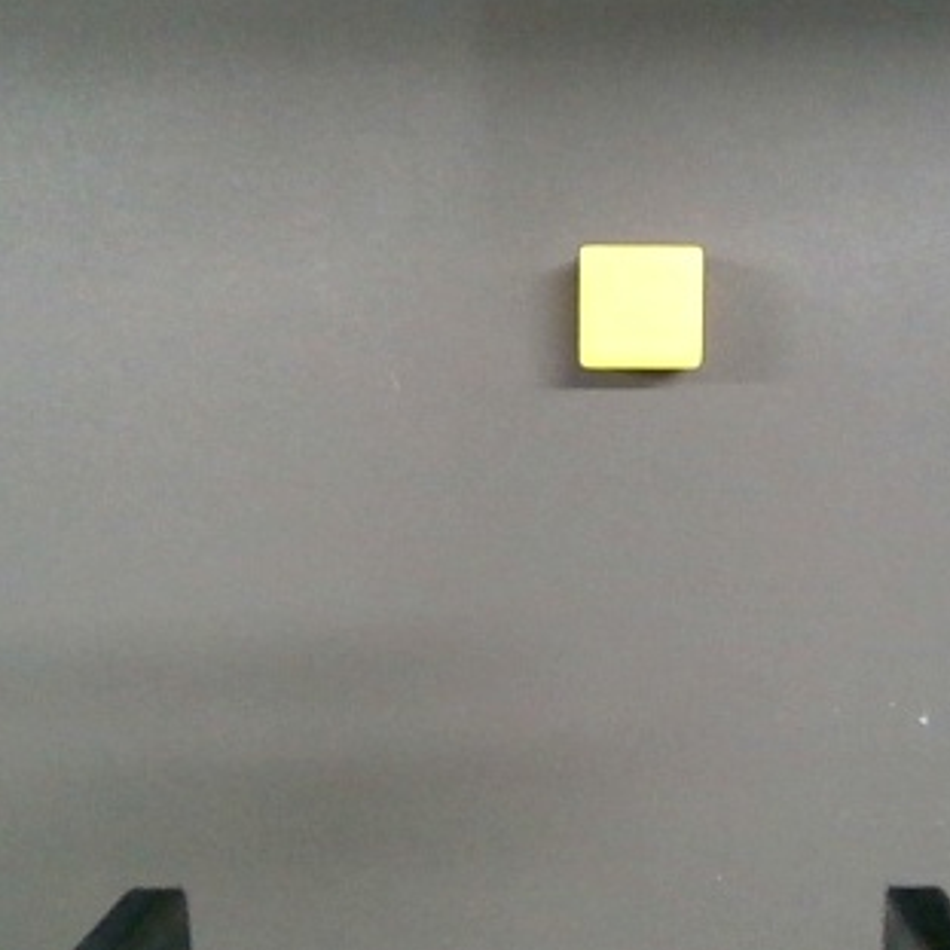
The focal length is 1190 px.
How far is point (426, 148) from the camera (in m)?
0.525
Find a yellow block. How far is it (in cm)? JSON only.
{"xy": [639, 291], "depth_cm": 48.1}
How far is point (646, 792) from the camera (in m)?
0.569
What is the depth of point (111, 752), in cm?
57.4
